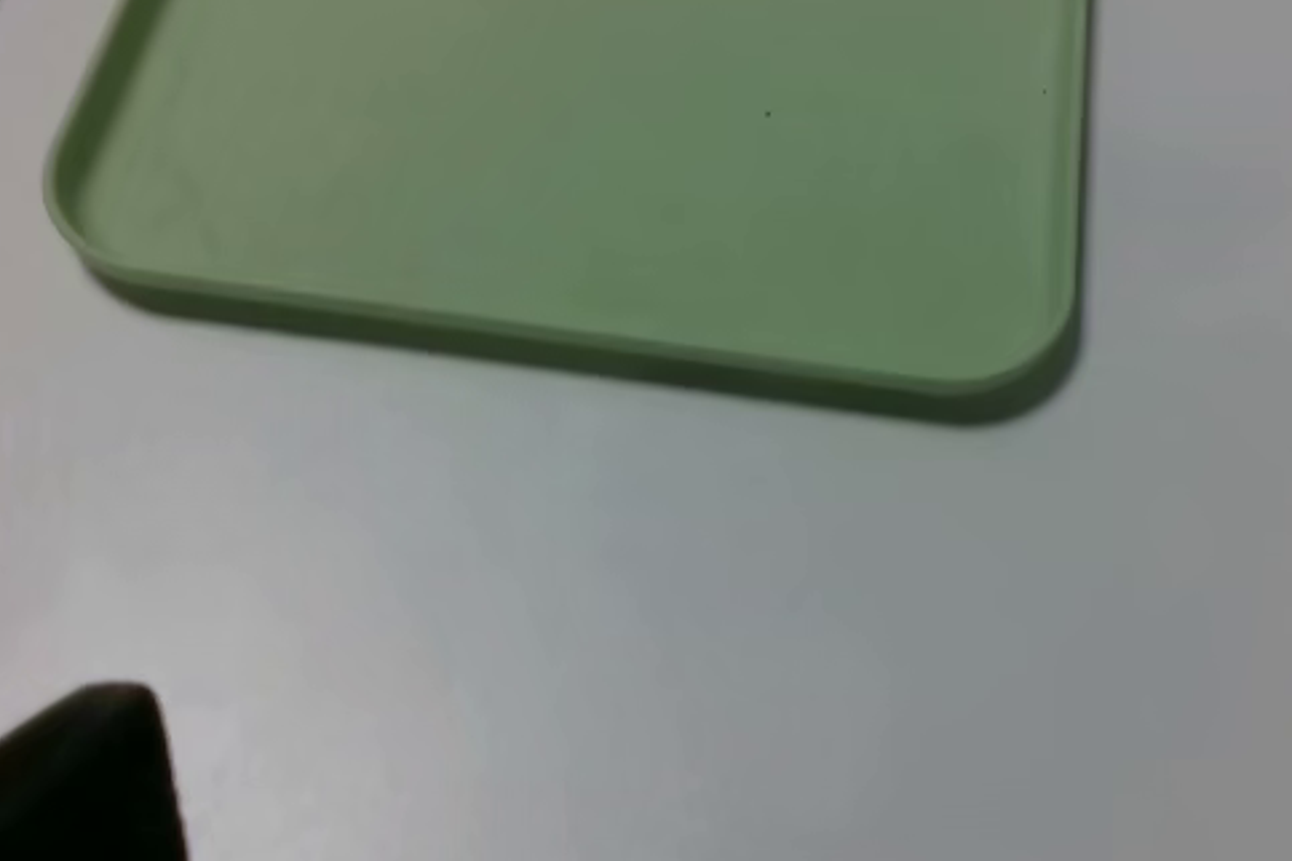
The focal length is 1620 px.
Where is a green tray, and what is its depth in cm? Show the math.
Location: (640, 30)
Endpoints: (112, 33), (1087, 79)
Apparent size = √((1087 - 112)² + (79 - 33)²) = 976 px
Real size ≈ 26.9 cm
Distance = focal length · real size / apparent size = 1620 · 26.9 / 976 = 44.6 cm
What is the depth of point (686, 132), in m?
0.45
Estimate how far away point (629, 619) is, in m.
0.37
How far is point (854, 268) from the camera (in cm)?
42.5
